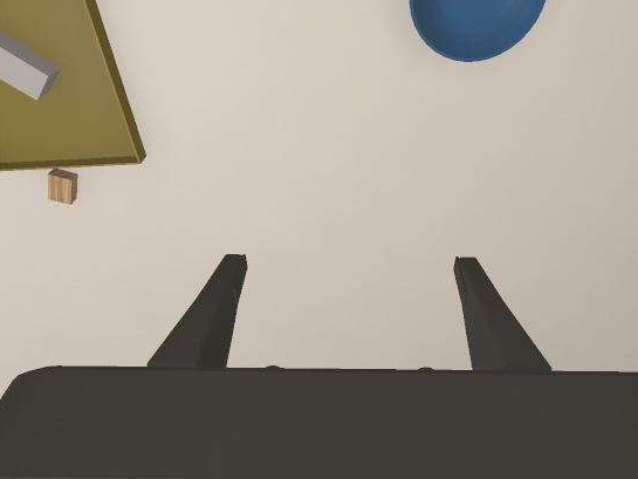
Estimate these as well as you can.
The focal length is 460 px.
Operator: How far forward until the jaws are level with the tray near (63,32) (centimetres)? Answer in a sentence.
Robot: Ignoring sideways offset, the tray near (63,32) is ahead of the fingertips along the approach axis by 30.8 centimetres.
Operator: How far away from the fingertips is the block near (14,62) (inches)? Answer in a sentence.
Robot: Measured from the fingertips, the block near (14,62) is 16.3 inches away.
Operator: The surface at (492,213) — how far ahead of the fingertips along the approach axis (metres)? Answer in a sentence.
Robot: The surface at (492,213) lies ahead of the gripper tips, along the gripper axis, by 0.313 metres.
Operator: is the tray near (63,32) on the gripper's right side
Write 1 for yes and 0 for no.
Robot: 0
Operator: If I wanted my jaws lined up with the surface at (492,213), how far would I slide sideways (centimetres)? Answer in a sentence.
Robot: The side offset from the fingertips to the surface at (492,213) works out to 16.3 centimetres right.
